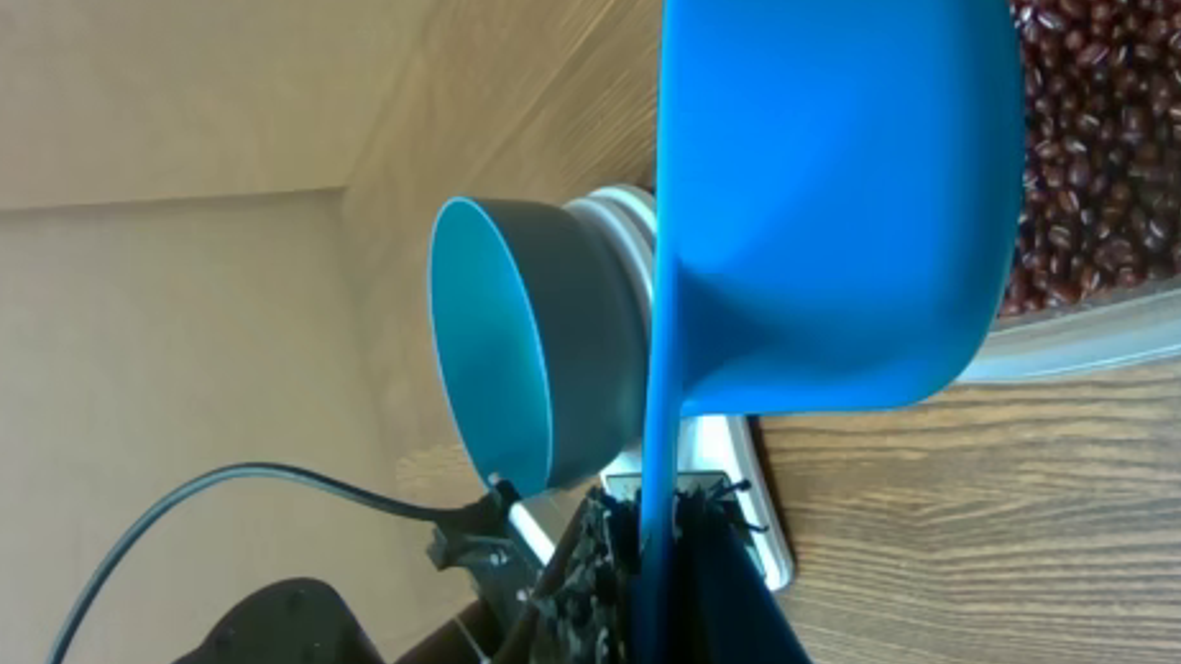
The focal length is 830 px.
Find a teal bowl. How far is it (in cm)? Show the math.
Location: (538, 320)
Opposite edges: (508, 202), (571, 484)
Size in pixels = √((571 − 508)² + (484 − 202)²) = 289 px
Real size ≈ 13.4 cm
Depth = focal length × real size ÷ size in pixels = 830 × 13.4 ÷ 289 = 38.5 cm
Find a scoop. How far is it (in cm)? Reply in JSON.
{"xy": [839, 39], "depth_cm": 9.8}
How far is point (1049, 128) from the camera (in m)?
0.222
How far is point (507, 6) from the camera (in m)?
0.596
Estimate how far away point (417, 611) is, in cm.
103.4
